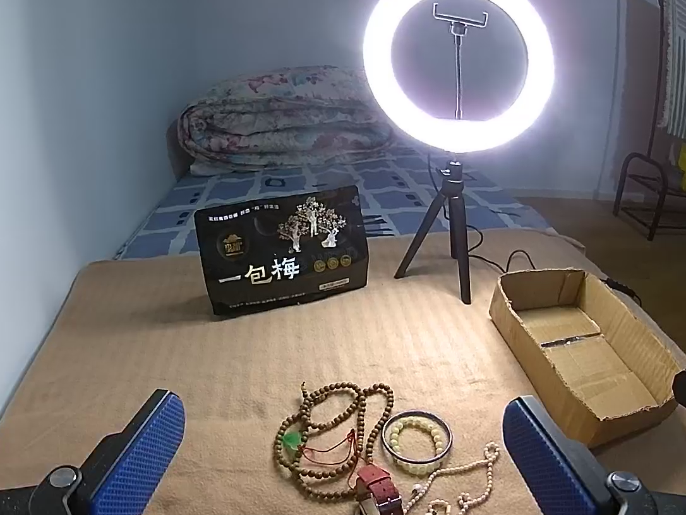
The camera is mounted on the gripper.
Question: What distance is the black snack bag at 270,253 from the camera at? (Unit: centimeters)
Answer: 53.0 cm

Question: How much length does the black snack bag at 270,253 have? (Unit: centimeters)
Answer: 23.7 cm

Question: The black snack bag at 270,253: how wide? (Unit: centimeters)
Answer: 15.4 cm

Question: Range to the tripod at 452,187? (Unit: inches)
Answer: 21.2 in

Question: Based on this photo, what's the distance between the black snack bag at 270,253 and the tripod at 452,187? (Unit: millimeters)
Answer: 277 mm

